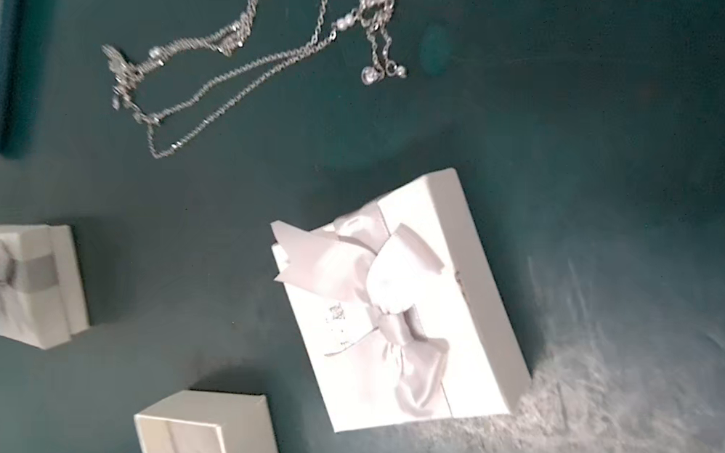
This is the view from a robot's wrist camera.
Depth reading at the lid located at 404,308? Use metres. Round it. Reply in plain English.
Estimated at 0.17 meters.
